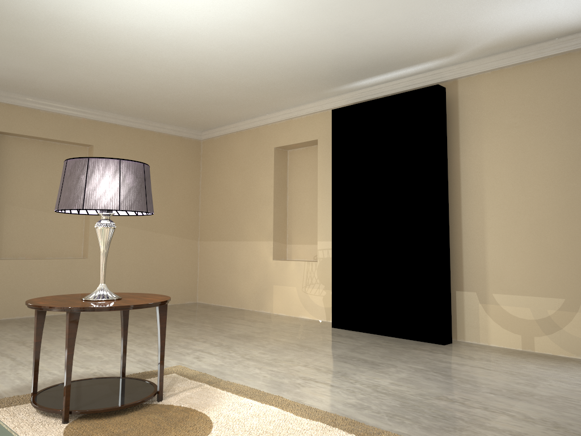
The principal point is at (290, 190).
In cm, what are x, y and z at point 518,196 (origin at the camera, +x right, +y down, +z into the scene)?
(180, 4, 395)

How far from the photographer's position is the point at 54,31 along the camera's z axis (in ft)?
12.4

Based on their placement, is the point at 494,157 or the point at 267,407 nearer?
the point at 267,407

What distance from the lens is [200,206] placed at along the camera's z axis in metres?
6.99

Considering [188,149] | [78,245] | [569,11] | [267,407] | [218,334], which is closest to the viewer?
[267,407]

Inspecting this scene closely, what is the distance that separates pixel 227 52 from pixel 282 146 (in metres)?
1.91

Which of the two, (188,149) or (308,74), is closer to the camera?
(308,74)

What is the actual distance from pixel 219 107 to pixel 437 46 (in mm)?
2696

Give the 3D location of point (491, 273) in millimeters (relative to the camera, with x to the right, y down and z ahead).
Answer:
(1619, 664, 4057)

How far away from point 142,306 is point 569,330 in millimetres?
3032

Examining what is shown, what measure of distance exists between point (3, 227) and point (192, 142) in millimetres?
2565

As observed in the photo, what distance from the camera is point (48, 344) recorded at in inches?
154

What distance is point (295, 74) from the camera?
4685 millimetres

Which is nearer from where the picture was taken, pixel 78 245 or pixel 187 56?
pixel 187 56

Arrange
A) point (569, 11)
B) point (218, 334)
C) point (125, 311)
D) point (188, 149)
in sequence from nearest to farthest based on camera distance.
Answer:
point (125, 311) < point (569, 11) < point (218, 334) < point (188, 149)

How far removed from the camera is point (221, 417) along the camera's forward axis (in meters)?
2.24

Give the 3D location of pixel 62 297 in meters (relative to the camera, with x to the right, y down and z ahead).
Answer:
(-1.15, 0.54, 2.54)

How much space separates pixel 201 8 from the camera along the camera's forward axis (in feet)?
11.1

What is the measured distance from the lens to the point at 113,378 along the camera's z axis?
271cm

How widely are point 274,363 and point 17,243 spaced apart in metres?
3.59

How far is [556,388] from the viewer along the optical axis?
280cm

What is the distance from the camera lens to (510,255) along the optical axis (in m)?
3.96

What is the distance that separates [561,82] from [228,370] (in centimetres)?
318
